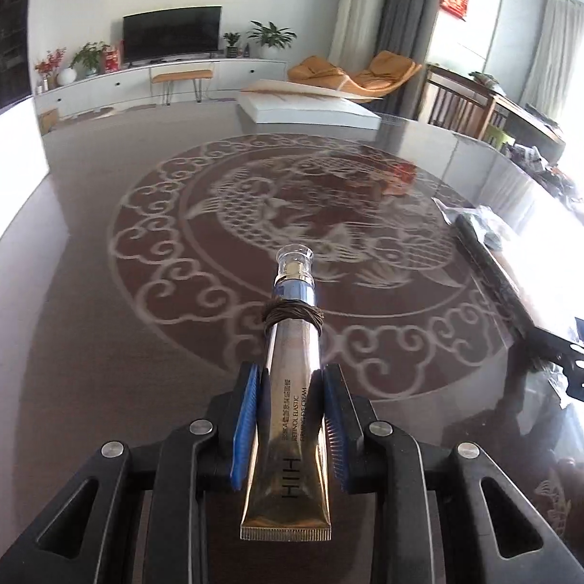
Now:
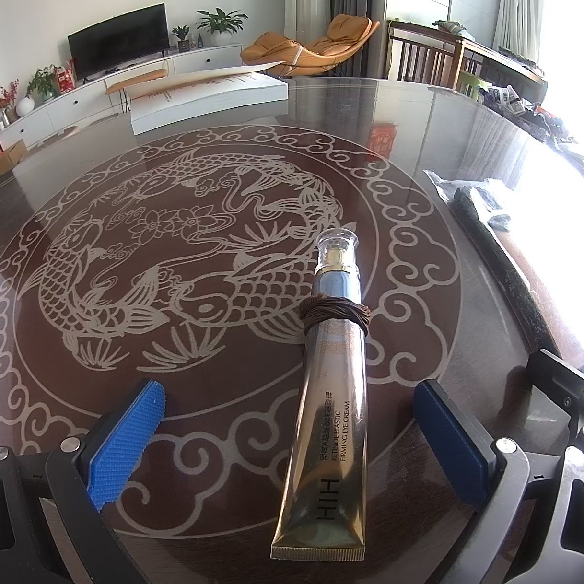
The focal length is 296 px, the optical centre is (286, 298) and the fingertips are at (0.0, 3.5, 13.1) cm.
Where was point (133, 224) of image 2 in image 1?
[306, 190]
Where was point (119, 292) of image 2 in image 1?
[319, 233]
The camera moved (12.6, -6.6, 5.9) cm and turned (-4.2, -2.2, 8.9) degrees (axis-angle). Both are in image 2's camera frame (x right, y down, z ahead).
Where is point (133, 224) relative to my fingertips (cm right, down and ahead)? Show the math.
Same point in image 1: (306, 190)
Lens distortion: too large to triangulate
Depth by eye ≈ 19.6 cm
Right of the camera ≈ -11.5 cm
Down from the camera ≈ -5.6 cm
From the fingertips = (right, down, depth) − fingertips = (-11.5, -5.6, 19.6) − (0.0, 3.5, 13.1) = (-11.5, -9.1, 6.5) cm
Would the fingertips close on that exact spot? no
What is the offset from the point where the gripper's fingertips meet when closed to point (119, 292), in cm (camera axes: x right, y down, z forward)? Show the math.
Same point in image 1: (319, 233)
Lens distortion: too large to triangulate
Depth by eye ≈ 15.9 cm
Right of the camera ≈ -10.1 cm
Down from the camera ≈ -0.4 cm
From the fingertips = (right, down, depth) − fingertips = (-10.1, -0.4, 15.9) − (0.0, 3.5, 13.1) = (-10.1, -3.9, 2.8) cm
Would the fingertips close on that exact spot? no
